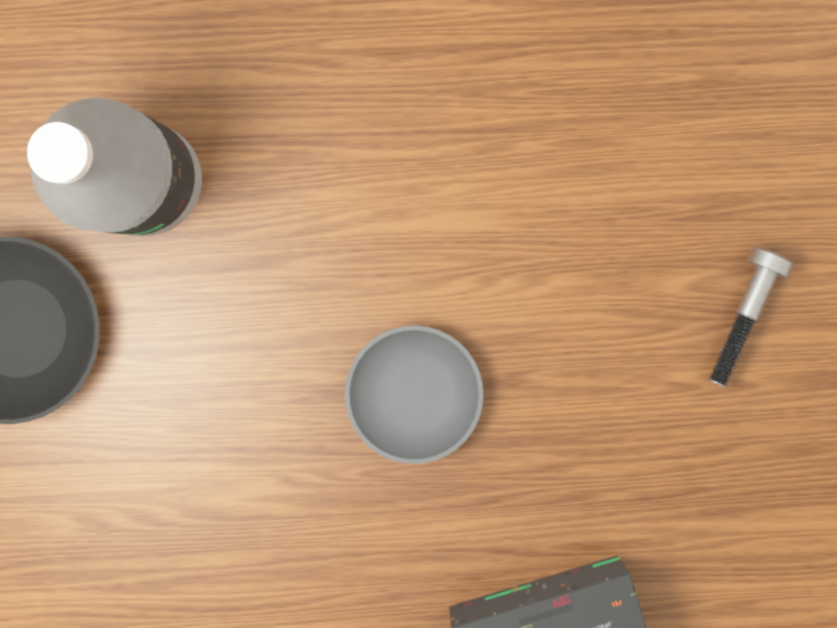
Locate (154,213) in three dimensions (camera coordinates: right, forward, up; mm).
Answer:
(-156, 1072, 59)

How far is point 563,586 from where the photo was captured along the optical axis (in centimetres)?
117.6

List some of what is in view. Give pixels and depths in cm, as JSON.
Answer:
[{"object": "bolt", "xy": [750, 308], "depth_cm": 120.0}]

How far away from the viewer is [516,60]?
1.218 metres

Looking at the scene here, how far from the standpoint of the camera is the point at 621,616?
1.155 m

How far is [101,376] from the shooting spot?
4.013ft

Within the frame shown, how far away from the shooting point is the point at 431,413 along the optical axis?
1220 millimetres

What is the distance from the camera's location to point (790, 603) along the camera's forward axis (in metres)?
1.229

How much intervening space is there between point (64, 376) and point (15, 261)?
0.272ft

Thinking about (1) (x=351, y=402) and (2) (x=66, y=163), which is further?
(1) (x=351, y=402)

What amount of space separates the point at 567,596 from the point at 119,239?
38.0 centimetres

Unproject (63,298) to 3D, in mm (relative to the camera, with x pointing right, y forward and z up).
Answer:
(-237, 1214, 10)

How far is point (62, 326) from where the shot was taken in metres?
1.218

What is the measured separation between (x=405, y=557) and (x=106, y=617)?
0.206 meters

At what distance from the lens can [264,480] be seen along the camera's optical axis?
1.225 meters

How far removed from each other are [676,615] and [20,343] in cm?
47.9

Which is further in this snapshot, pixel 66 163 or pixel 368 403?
pixel 368 403
